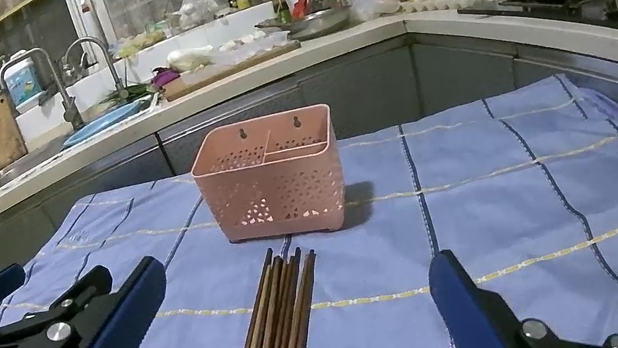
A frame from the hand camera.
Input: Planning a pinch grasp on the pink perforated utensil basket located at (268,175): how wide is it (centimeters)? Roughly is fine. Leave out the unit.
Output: 16
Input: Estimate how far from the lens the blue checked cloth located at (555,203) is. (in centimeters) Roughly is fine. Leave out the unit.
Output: 31
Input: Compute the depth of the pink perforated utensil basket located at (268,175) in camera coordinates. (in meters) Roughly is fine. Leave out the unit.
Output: 0.37
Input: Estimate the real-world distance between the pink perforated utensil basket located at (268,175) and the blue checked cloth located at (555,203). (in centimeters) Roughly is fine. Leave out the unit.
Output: 32
